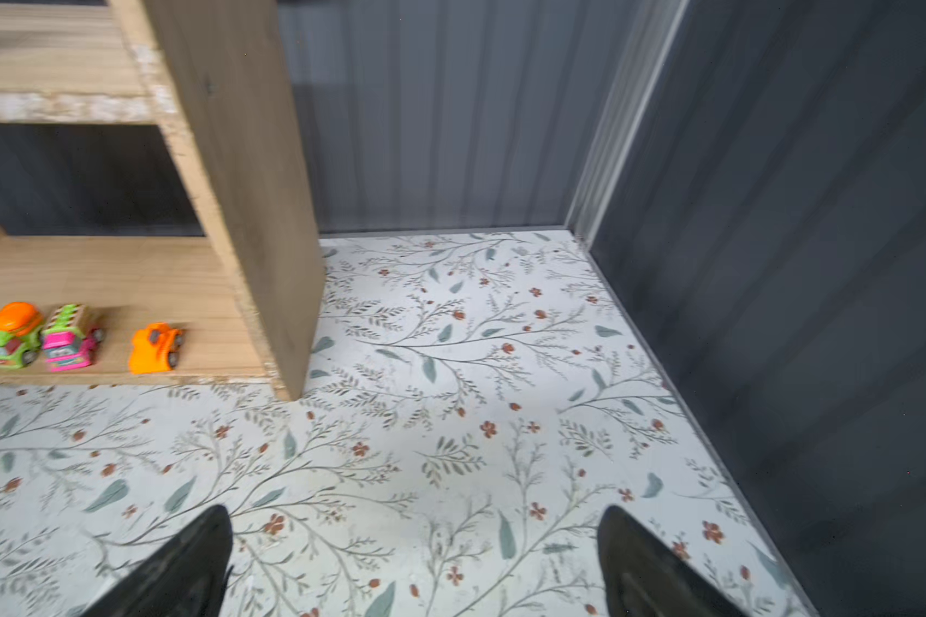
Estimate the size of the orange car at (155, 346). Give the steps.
Actual size: about 4.3 cm
Opposite edges: (152, 373), (159, 322)
Apparent size = sqrt((159 - 152)^2 + (373 - 322)^2) = 51 px
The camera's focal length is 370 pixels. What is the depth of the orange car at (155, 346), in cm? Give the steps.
Depth = focal length * actual size / apparent size = 370 * 4.3 / 51 = 31.2 cm
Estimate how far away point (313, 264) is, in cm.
43.8
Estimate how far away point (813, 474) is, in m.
0.309
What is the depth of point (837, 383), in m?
0.291
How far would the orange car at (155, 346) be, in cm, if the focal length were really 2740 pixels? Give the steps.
Depth = focal length * actual size / apparent size = 2740 * 4.3 / 51 = 231.0 cm
